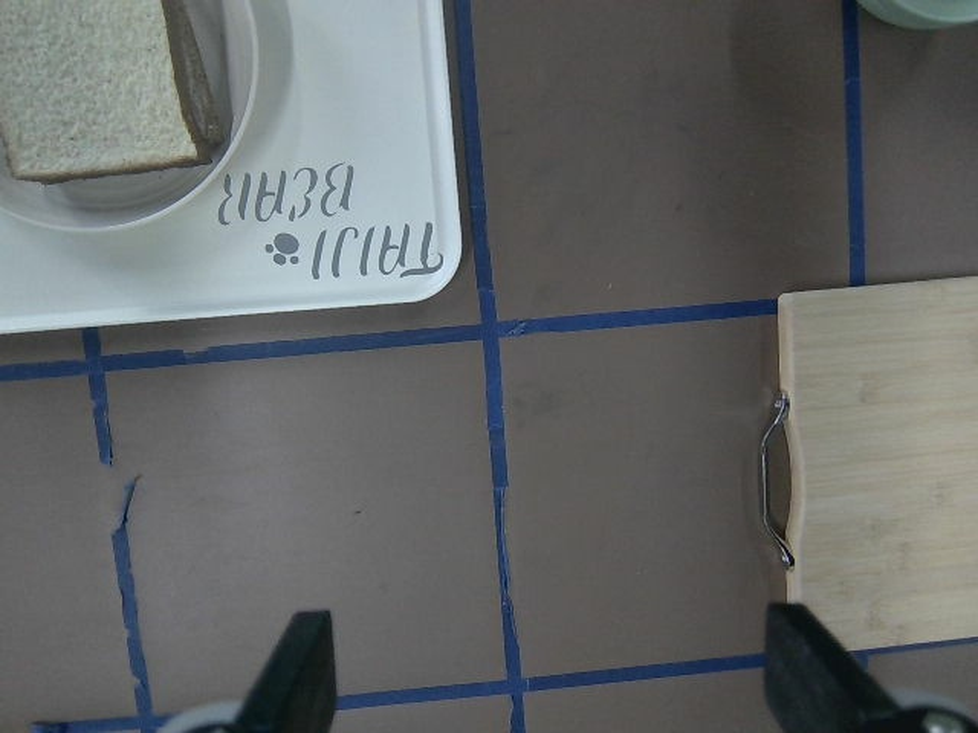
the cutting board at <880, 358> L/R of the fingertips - right
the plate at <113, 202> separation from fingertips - 386 millimetres
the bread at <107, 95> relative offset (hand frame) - left 220 millimetres; up 179 millimetres; forward 243 millimetres
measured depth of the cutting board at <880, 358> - 446 millimetres
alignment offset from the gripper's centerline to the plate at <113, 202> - left 238 millimetres; up 126 millimetres
